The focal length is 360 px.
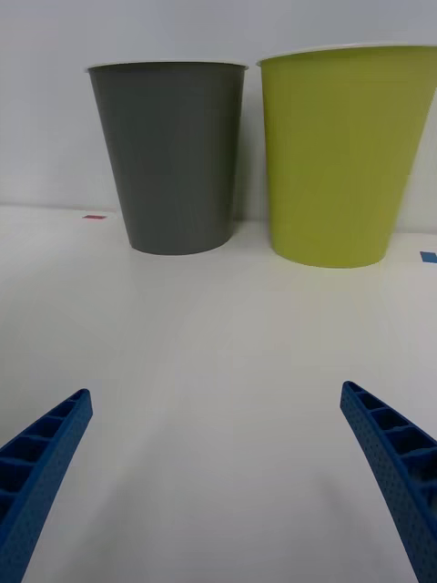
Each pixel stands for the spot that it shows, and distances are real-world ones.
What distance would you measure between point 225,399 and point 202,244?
11.43 inches

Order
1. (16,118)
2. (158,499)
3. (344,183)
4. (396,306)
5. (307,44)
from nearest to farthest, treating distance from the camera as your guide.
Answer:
(158,499) → (396,306) → (344,183) → (307,44) → (16,118)

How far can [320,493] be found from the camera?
18.9 centimetres

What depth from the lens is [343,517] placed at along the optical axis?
178 mm

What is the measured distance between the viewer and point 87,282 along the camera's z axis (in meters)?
0.43

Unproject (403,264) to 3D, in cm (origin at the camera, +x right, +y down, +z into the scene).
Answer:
(23.7, -3.5, 45.0)

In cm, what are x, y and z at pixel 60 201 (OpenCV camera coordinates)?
(-33.1, -19.1, 75.1)

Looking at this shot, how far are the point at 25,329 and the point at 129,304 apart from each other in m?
0.10

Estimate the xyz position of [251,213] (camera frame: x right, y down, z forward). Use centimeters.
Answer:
(6.1, -14.0, 63.4)

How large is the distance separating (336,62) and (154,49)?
342mm

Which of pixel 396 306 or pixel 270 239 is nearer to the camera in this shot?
pixel 396 306

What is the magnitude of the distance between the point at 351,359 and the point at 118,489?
0.20 metres

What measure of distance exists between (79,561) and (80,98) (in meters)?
0.68

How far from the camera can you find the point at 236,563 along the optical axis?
0.528 ft

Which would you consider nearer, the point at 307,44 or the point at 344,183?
the point at 344,183

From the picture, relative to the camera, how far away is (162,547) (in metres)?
0.17

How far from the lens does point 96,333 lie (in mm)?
330

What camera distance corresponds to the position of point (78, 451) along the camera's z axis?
0.706ft

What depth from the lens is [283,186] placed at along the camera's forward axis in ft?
1.43

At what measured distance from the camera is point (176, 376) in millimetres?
275

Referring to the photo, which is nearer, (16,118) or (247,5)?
(247,5)

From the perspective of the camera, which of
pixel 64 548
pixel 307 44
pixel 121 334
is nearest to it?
pixel 64 548

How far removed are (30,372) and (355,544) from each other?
0.822 ft
